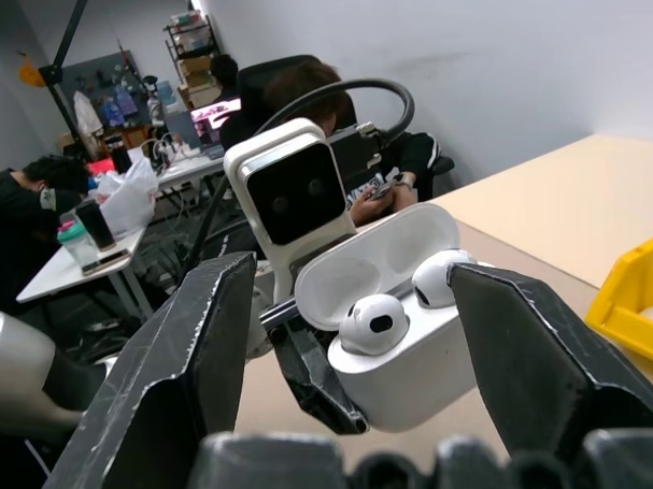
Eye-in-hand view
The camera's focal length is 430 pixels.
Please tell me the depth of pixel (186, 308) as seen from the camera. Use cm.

approx. 6.8cm

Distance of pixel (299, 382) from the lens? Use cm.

approx. 13.6cm

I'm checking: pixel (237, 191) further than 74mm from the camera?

yes

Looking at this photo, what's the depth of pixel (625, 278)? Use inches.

approx. 13.3in

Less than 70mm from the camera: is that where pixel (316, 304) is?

no

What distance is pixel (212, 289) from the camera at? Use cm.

approx. 7.2cm

